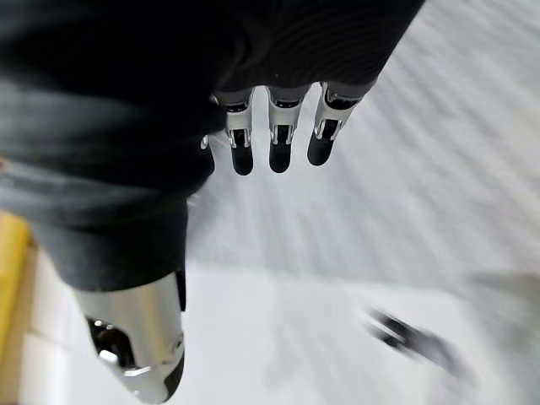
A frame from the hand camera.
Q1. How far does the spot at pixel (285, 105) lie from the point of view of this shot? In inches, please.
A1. I'd estimate 5.0 inches.

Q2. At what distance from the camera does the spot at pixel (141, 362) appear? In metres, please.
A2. Looks like 0.068 metres.

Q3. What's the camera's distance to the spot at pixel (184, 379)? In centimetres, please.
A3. About 16.4 centimetres.

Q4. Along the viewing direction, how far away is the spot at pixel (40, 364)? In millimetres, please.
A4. It's about 131 millimetres away.

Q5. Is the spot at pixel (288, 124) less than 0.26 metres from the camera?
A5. Yes.

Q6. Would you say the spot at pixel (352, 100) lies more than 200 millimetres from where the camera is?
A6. No.

